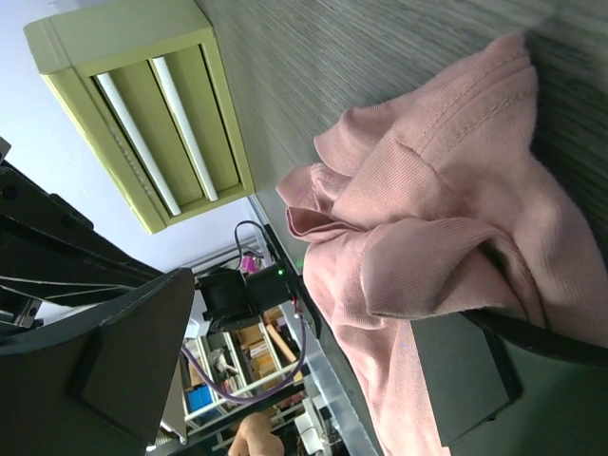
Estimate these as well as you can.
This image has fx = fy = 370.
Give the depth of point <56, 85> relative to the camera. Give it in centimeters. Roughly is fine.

38 cm

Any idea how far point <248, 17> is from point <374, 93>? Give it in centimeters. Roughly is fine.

18 cm

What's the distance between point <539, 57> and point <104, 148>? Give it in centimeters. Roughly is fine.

48 cm

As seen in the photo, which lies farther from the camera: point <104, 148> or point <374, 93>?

Point <104, 148>

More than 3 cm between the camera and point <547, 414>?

Yes

